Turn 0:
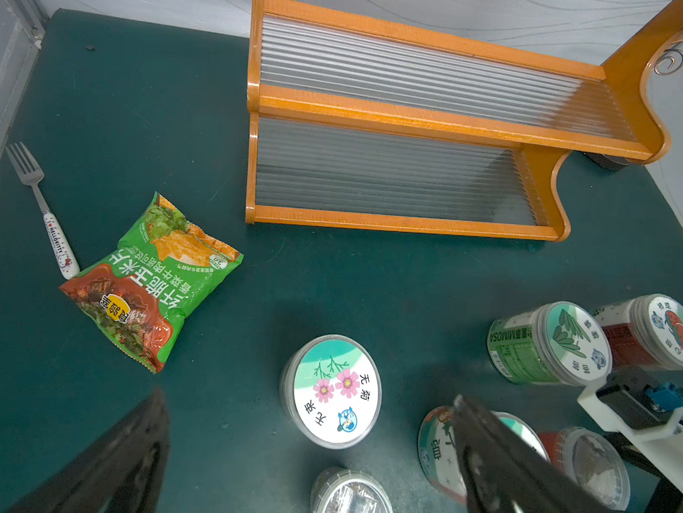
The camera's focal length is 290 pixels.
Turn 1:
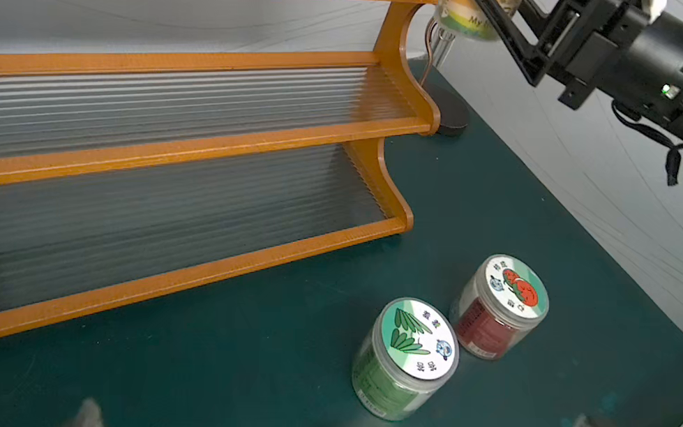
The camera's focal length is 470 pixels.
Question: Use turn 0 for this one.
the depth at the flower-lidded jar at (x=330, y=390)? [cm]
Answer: 24.6

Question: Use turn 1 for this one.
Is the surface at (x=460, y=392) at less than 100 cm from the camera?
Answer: Yes

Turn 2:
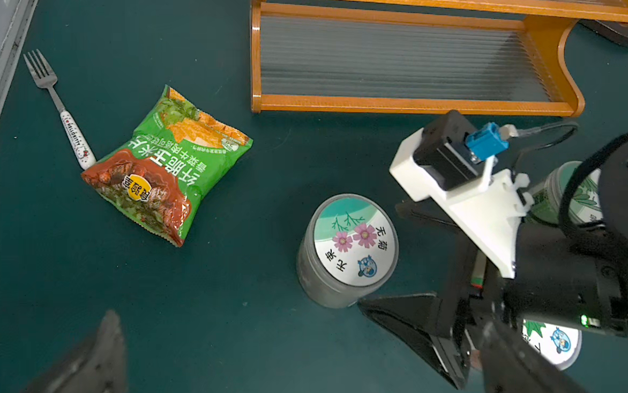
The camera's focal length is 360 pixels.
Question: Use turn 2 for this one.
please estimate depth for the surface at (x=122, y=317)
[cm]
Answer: 35.6

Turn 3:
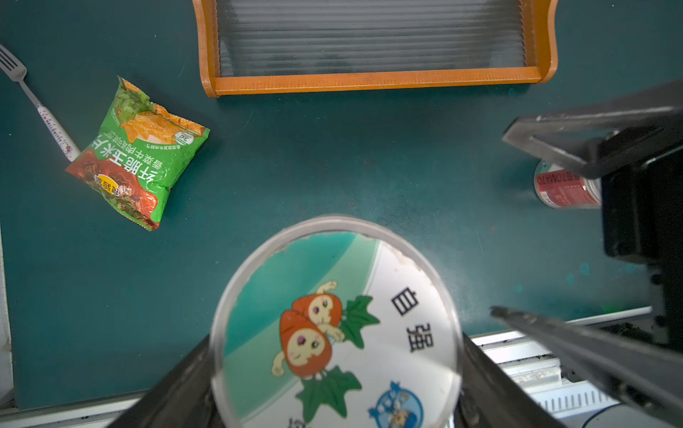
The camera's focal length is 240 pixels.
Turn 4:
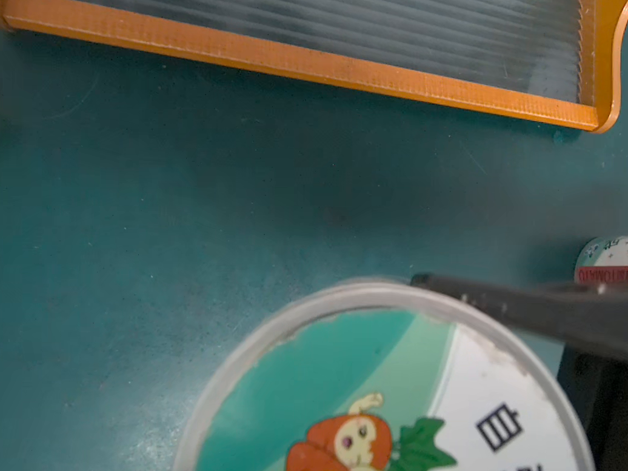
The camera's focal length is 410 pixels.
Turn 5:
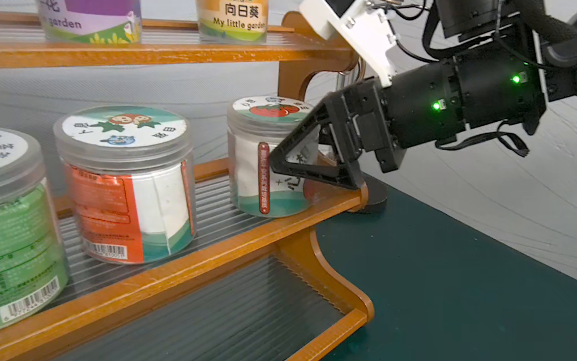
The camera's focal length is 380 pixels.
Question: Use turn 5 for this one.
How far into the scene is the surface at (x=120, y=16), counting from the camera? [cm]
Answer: 26.8

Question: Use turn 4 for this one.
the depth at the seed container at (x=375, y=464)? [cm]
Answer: 6.2

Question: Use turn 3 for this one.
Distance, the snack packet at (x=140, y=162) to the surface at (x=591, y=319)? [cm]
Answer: 66.9

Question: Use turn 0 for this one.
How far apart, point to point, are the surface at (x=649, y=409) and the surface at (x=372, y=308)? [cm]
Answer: 24.4

